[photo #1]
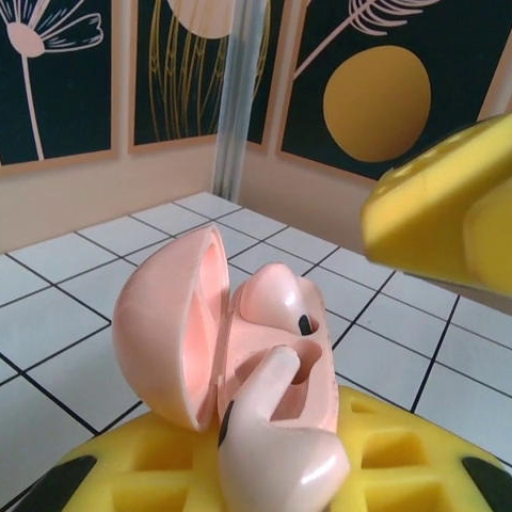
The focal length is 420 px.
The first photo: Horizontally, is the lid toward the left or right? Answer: left
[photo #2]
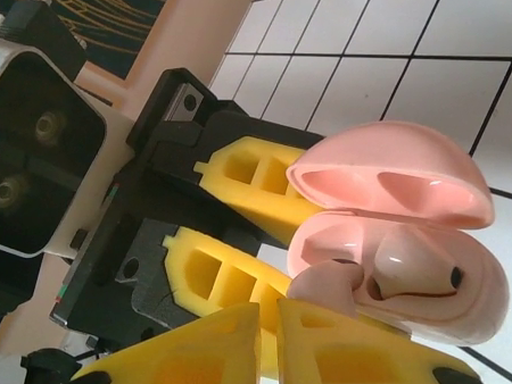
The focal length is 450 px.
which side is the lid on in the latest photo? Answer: right
